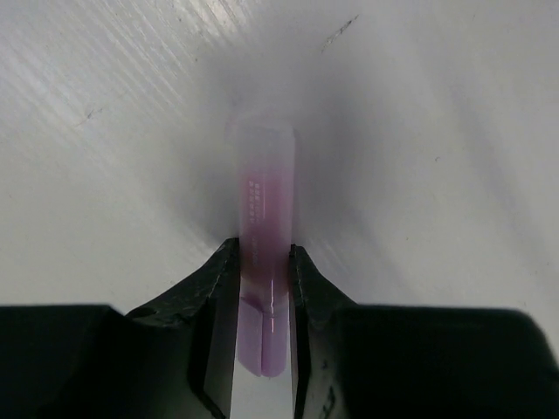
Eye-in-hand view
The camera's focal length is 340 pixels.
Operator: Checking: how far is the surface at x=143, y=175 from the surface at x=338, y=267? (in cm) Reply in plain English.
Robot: Between the surface at x=143, y=175 and the surface at x=338, y=267, the distance is 9.3 centimeters.
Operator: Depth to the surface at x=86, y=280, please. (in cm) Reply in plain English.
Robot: Relative to the camera, the surface at x=86, y=280 sits at a depth of 15.4 centimeters.
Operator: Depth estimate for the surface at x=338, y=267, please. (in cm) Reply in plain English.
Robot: The picture puts the surface at x=338, y=267 at a depth of 15.7 centimeters.
